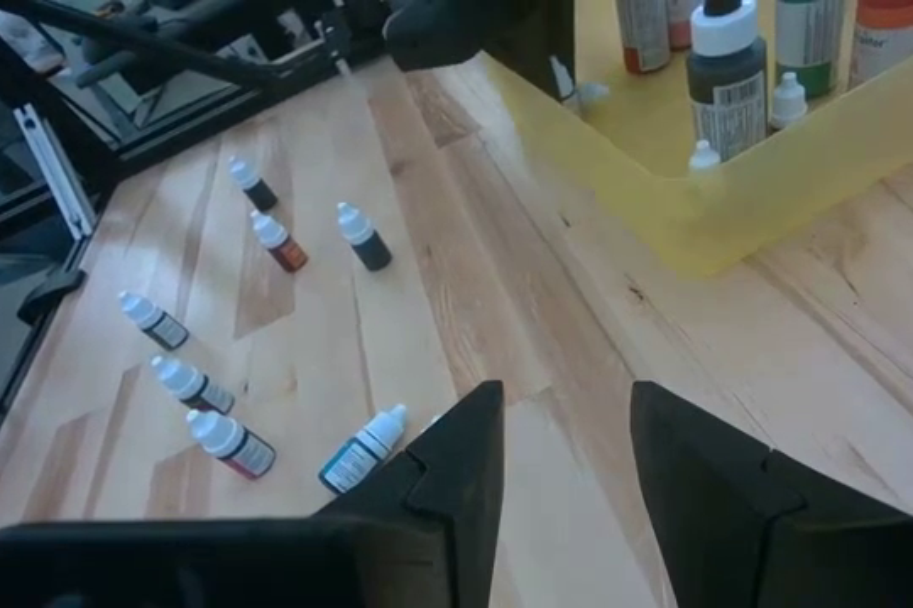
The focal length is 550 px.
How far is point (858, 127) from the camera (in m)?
0.23
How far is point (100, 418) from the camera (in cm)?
35.3
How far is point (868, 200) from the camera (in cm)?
26.6
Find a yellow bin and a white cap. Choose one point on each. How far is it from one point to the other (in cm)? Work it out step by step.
Yellow bin: pixel (707, 217), depth ≈ 23.1 cm
White cap: pixel (726, 32), depth ≈ 23.7 cm
Gap in the image plane ≈ 8.2 cm
Depth gap = 23.7 - 23.1 = 0.6 cm
Distance = √(gap in the image plane² + depth gap²) = √(8.2² + 0.6²) = 8.2 cm
